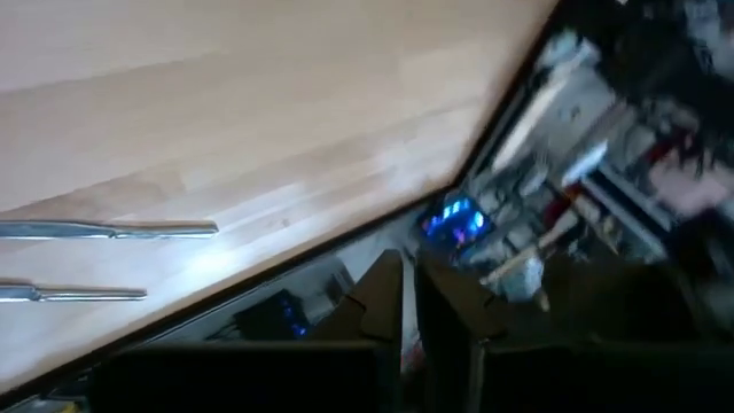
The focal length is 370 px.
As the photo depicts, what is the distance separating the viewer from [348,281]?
11.027 ft

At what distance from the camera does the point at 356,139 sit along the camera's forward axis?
1.476 ft

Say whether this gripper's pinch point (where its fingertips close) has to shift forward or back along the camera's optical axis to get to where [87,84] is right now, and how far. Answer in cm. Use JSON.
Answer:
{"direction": "forward", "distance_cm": 12.5}

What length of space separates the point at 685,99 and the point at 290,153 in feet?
1.41

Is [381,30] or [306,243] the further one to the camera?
[306,243]

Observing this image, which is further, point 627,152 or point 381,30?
point 627,152

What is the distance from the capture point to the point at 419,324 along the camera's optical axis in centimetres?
9.5

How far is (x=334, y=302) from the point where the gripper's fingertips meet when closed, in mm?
3573

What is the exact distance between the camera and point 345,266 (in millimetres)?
3441

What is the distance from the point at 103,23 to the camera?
0.703ft

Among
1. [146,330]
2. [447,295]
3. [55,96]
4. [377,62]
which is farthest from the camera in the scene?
[146,330]

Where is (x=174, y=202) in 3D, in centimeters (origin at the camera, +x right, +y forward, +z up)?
(-18.3, 35.7, 0.1)

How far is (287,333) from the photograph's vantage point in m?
2.84

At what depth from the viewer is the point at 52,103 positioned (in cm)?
23.1

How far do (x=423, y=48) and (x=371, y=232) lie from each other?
351mm

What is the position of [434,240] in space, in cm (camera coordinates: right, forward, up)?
(62.6, 343.0, -33.4)

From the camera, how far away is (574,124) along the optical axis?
12.520ft

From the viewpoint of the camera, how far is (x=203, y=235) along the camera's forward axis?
0.42 metres

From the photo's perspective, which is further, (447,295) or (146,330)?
(146,330)

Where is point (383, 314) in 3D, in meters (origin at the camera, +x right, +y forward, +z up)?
(0.003, 0.067, -0.020)

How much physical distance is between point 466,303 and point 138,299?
1.584 ft

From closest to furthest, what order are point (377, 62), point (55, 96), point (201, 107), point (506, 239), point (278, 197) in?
point (55, 96), point (201, 107), point (377, 62), point (278, 197), point (506, 239)

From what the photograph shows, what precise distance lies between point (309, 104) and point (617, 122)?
453.2 centimetres

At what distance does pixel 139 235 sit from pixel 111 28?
0.691 ft

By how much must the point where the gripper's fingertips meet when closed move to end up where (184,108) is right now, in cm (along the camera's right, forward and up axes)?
(-15.0, 17.6, 9.2)

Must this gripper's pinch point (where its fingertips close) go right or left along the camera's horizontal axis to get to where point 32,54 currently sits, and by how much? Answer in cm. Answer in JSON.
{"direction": "left", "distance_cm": 19.6}

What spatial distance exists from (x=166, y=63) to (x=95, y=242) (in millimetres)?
193
